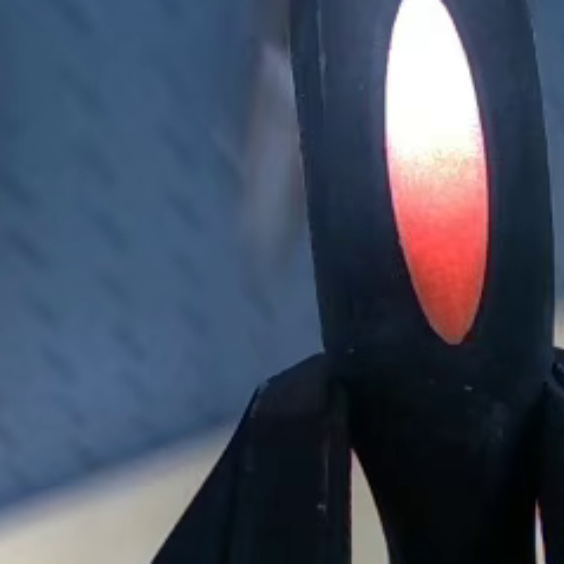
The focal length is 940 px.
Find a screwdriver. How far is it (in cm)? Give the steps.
Pixel: (425, 298)
Opposite edges: (331, 363), (549, 342)
Size in pixels = sqrt((549 - 331)^2 + (363 - 342)^2) = 219 px
Physical size ≈ 2.2 cm
Depth = focal length * physical size / size in pixels = 940 * 2.2 / 219 = 9.4 cm
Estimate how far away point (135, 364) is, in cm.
34.2
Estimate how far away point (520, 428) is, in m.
0.091
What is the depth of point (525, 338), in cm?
9.0
